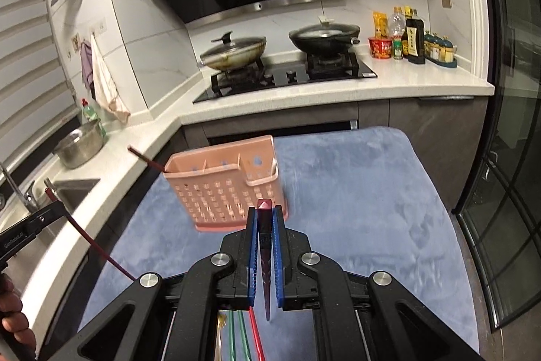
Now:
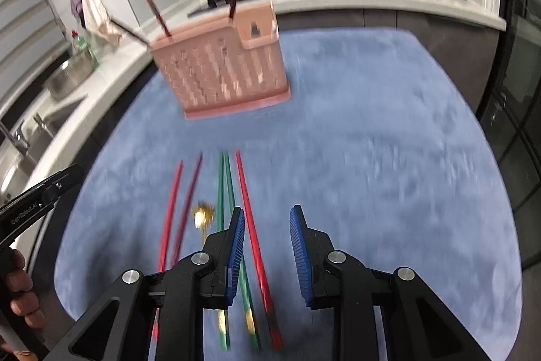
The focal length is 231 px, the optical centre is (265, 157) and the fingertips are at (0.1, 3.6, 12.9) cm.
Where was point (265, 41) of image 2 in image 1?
[266, 180]
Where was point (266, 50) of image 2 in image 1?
[267, 186]
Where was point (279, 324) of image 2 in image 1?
out of view
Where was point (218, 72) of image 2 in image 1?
[226, 201]
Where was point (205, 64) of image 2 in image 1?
[215, 195]
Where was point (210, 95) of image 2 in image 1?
[218, 216]
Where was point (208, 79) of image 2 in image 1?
[217, 206]
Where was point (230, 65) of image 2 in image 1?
[236, 197]
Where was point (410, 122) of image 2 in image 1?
[388, 240]
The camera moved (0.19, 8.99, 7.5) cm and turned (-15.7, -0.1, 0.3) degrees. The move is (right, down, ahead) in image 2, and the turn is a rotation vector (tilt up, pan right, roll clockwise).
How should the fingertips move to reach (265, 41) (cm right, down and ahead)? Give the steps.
Match in image 1: (266, 180)
Lens distortion: too large to triangulate
Depth by eye: about 27.5 cm
Right of the camera: about 0.0 cm
Down from the camera: about -15.2 cm
From the fingertips = (right, down, depth) - fingertips = (0.0, -15.2, 27.5) - (0.1, 3.6, 12.9) = (-0.1, -18.8, 14.6) cm
If I closed now, would that point be between the fingertips? no
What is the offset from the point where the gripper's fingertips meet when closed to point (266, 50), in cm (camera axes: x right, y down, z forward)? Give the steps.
Match in image 1: (267, 186)
Lens distortion: too large to triangulate
Depth by eye: about 28.6 cm
Right of the camera: about 0.1 cm
Down from the camera: about -14.5 cm
From the fingertips = (right, down, depth) - fingertips = (0.1, -14.5, 28.6) - (0.1, 3.6, 12.9) = (0.0, -18.1, 15.7) cm
If I closed now, would that point be between the fingertips? no
